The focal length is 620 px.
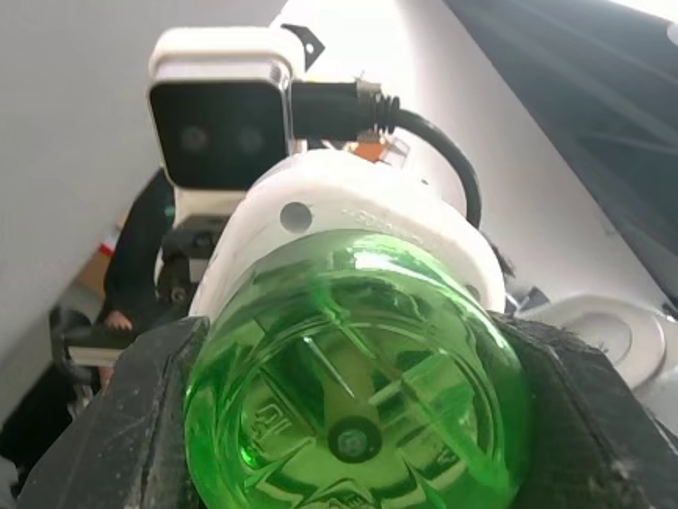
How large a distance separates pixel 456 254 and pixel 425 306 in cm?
3.8

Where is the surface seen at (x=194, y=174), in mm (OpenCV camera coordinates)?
(-45, -25, 191)

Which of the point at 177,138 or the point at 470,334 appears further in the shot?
the point at 177,138

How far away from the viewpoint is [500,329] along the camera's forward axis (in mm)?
93

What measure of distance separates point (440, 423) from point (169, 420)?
35 mm

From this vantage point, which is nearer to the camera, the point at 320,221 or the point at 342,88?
the point at 320,221

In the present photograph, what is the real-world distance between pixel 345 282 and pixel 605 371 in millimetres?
34

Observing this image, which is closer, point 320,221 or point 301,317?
point 301,317

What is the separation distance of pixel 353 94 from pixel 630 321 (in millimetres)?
179

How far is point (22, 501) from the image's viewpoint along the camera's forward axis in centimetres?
5.9

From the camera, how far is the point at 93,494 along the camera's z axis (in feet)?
0.190

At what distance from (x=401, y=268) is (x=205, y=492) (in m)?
0.041

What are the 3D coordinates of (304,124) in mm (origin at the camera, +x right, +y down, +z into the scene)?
(-11, -39, 189)

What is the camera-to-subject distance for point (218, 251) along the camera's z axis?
12.4cm

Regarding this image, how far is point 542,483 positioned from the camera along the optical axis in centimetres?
7.8

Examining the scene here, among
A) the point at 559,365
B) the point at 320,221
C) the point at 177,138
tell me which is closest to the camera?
the point at 559,365

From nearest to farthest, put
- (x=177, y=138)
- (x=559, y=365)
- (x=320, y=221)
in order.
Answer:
(x=559, y=365)
(x=320, y=221)
(x=177, y=138)

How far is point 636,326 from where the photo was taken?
283 millimetres

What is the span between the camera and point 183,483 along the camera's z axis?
0.079m

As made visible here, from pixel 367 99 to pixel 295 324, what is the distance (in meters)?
0.118

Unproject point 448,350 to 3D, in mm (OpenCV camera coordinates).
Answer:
(14, 12, 81)

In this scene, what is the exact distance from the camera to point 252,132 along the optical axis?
186 millimetres

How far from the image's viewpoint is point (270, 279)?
0.300 ft
